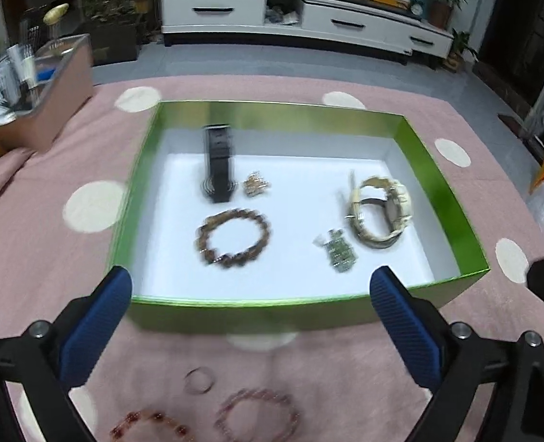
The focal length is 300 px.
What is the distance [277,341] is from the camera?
8.59 inches

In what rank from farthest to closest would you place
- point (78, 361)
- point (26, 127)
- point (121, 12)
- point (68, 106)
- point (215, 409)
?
point (121, 12) > point (68, 106) > point (26, 127) > point (215, 409) > point (78, 361)

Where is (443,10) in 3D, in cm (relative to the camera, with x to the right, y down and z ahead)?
(137.3, -153.0, 152.8)

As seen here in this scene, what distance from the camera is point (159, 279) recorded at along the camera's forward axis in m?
0.231

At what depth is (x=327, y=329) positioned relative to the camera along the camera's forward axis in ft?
0.749

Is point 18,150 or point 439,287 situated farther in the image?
point 18,150

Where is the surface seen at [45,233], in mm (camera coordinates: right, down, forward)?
(-227, 21, 234)

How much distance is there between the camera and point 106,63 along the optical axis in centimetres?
130.9

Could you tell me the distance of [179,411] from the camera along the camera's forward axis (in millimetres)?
173

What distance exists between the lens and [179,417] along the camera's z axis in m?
0.170

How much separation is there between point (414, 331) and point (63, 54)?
0.475 metres

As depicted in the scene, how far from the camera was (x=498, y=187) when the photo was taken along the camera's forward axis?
1.225ft

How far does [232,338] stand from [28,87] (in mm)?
383

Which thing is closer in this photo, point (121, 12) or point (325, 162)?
point (325, 162)

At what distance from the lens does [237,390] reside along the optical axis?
0.624ft

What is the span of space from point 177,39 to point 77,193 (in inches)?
65.24

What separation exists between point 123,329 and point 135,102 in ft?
1.074

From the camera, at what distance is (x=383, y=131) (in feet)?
1.053

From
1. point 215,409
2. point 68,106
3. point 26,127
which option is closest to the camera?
point 215,409

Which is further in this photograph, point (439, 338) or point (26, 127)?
point (26, 127)

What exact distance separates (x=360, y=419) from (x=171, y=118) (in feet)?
1.075

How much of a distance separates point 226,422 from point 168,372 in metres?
0.057

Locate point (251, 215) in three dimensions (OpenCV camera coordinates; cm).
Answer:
(-2.0, -0.6, 28.0)
